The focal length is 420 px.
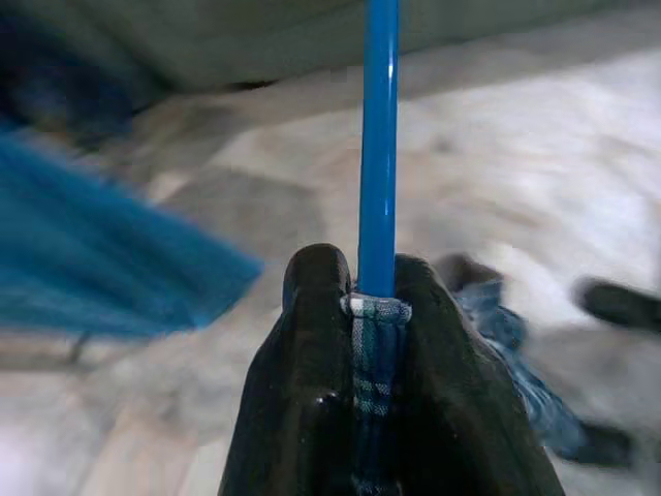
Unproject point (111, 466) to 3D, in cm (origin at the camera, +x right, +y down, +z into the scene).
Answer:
(-45.0, 44.2, 84.4)

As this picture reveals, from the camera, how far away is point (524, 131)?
863 mm

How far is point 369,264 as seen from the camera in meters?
0.075

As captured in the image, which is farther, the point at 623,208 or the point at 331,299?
the point at 623,208

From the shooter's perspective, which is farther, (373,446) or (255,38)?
(255,38)

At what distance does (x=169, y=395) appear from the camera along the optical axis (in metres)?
0.861

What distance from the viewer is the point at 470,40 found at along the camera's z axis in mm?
958

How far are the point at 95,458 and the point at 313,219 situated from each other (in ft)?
2.201

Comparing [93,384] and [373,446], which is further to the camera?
[93,384]

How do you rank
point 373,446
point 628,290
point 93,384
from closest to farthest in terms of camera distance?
point 373,446 < point 628,290 < point 93,384

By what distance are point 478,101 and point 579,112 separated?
7.99 inches

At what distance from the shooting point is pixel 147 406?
2.836 ft

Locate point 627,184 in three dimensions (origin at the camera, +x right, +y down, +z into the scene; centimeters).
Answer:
(57.5, -12.7, 79.9)

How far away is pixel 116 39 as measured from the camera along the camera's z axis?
893 millimetres

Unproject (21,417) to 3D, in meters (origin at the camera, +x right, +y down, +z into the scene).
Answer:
(-0.694, 0.376, 0.927)

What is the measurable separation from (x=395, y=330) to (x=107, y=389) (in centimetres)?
100.9

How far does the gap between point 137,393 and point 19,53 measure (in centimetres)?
77.2

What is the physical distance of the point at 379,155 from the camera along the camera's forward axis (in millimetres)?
77

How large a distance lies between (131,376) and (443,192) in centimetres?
77.1

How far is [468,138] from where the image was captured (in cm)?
88.5

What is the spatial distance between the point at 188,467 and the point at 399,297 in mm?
895

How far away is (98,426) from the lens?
875 millimetres

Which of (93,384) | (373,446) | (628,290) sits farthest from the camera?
(93,384)
